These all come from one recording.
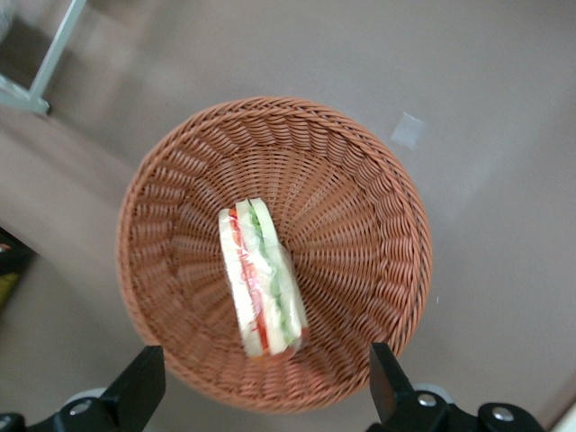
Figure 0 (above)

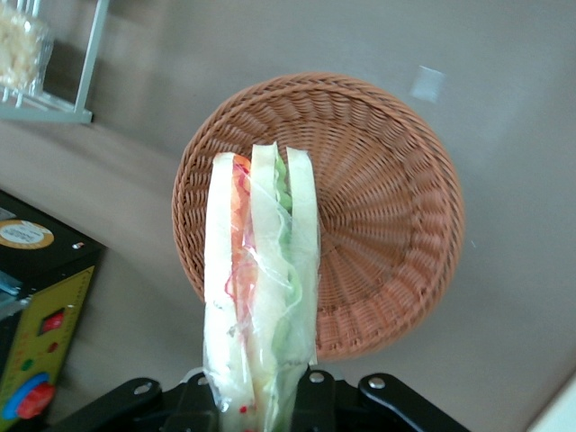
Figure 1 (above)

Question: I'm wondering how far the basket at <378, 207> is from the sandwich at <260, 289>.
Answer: 27.3 cm

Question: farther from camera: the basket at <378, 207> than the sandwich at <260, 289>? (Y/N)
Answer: Y

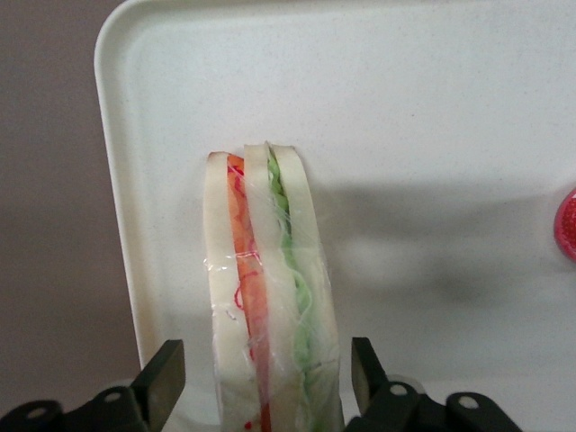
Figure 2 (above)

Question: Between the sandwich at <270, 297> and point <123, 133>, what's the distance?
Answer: 12.1 cm

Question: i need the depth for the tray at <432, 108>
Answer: 17.3 cm

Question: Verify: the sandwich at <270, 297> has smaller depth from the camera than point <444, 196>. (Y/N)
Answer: Y

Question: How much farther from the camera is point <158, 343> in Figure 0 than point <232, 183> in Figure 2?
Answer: 17.5 cm

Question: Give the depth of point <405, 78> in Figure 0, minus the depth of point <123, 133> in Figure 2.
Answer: 16.5 cm

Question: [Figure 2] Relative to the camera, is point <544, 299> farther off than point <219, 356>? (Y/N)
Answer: Y

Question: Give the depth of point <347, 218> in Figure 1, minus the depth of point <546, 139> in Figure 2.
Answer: 21.0 cm

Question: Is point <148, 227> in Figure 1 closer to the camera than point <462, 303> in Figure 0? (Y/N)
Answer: N

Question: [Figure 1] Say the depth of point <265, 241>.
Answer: 13.9 cm

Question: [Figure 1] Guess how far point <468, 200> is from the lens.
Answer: 37.2 cm

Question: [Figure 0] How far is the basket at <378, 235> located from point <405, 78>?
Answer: 15.9 cm

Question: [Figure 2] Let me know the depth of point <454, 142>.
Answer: 17.6 cm

